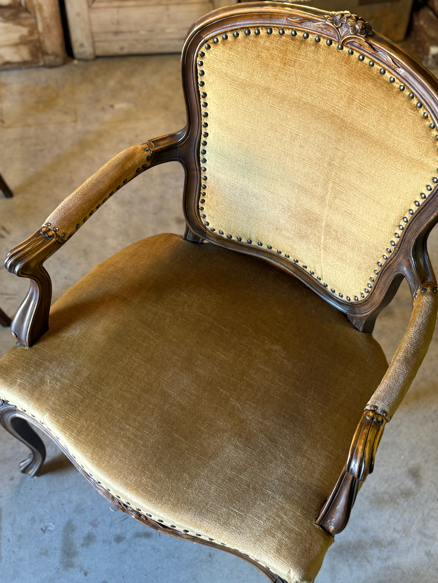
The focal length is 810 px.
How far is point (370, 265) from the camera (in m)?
1.187
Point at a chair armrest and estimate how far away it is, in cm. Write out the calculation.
Position in the image: (69, 225)
Edges: (12, 330), (181, 131)
Size in pixels = sqrt((181 - 12)^2 + (330 - 131)^2) = 261 px
Physical size: about 38.5 cm
Depth = focal length * physical size / size in pixels = 810 * 38.5 / 261 = 119.5 cm
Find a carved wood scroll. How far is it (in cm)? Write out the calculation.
Position in the image: (352, 473)
Edges: (327, 531), (378, 413)
Size in pixels = sqrt((378 - 327)^2 + (531 - 413)^2) = 129 px
Physical size: about 16.5 cm
Depth = focal length * physical size / size in pixels = 810 * 16.5 / 129 = 103.6 cm
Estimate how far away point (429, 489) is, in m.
1.523
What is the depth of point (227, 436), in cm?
115.2
